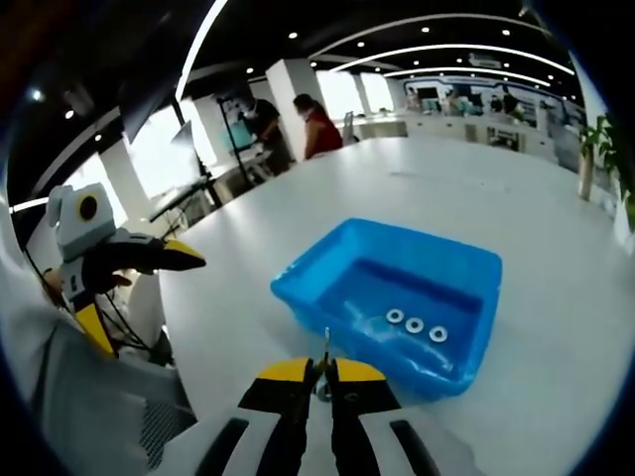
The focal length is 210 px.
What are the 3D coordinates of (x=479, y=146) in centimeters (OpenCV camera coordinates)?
(67.0, -45.8, 59.9)

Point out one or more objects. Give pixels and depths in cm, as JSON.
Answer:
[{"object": "blue rectangular plastic container", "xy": [298, 287], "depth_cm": 19.7}]

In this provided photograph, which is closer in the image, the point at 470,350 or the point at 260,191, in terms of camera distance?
the point at 470,350

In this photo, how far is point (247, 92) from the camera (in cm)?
130.7

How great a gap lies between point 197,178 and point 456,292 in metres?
0.801

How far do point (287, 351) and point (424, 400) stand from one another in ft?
0.418

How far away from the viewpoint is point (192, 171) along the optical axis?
63.2 cm

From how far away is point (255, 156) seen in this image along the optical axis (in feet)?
6.697

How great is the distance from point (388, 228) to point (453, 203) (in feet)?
0.672

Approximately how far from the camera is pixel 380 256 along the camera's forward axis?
0.227 meters

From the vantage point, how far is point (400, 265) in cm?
21.2

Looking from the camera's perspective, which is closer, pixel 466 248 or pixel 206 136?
pixel 466 248

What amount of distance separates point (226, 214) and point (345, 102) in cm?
543.0

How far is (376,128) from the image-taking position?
2.851 m

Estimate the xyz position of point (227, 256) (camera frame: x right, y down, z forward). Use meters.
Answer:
(-0.170, 0.002, 0.363)

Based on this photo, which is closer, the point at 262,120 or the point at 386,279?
the point at 386,279

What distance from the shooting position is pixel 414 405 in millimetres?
112

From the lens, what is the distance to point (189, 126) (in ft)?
1.750
